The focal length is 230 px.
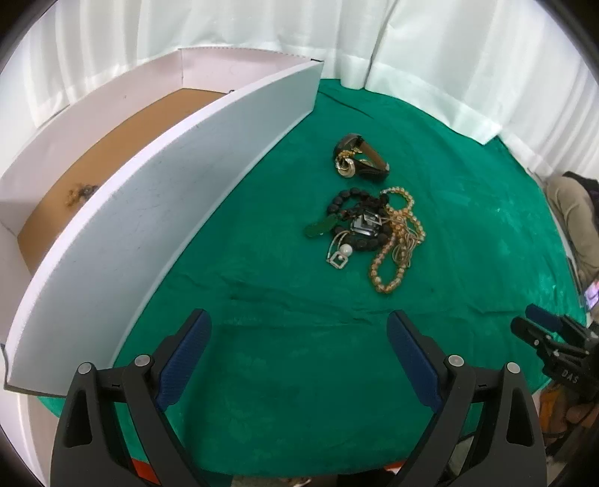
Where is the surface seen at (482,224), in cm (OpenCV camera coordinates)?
(27.4, -3.3, 26.0)

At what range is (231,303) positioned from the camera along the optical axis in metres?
0.160

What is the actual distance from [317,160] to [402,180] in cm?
11.8

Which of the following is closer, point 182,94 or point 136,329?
point 136,329

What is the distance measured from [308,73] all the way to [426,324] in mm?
326

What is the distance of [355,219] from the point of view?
21.5cm

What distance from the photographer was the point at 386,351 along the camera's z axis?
0.156 m

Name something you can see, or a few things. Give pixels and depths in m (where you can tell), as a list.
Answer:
- white box (157, 195): 0.123 m
- brown strap (361, 156)
- pearl pendant (346, 250): 0.197 m
- gold bead necklace (397, 240)

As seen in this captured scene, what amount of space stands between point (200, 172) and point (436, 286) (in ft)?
0.763

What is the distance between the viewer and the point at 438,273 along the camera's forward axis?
0.202 metres

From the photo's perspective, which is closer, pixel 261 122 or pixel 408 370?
pixel 408 370

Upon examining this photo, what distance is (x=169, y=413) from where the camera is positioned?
0.108 meters

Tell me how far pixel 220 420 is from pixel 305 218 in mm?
184

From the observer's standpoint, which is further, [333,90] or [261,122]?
[333,90]

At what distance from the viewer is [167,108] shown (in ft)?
1.032

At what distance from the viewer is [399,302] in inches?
7.06

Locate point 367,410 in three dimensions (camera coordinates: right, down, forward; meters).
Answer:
(0.051, 0.117, 0.130)

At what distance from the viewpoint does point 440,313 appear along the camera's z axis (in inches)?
6.98
